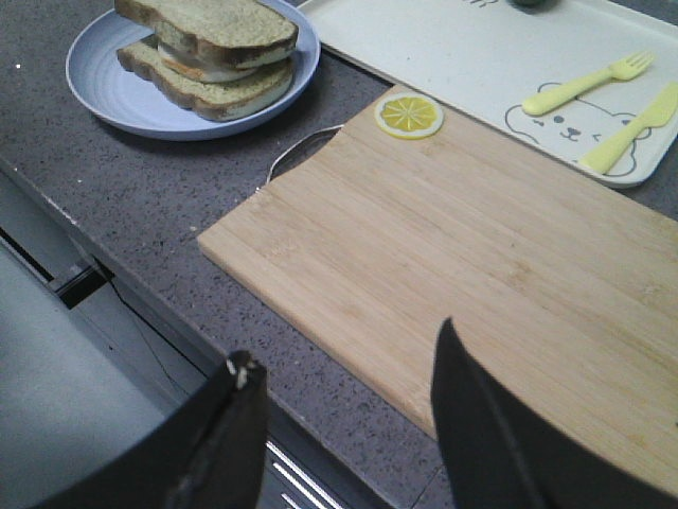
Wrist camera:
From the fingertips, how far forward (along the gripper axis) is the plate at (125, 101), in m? approx. 0.390 m
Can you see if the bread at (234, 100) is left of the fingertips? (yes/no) yes
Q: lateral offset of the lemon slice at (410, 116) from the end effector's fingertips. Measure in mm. 57 mm right
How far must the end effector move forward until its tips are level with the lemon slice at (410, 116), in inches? approx. 13.8 in
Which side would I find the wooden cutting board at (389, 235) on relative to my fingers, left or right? right
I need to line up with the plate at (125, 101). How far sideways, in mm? 196 mm left
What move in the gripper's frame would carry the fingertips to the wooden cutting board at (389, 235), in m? 0.033 m right, 0.054 m down and 0.248 m forward
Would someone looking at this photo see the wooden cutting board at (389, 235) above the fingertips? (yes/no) yes
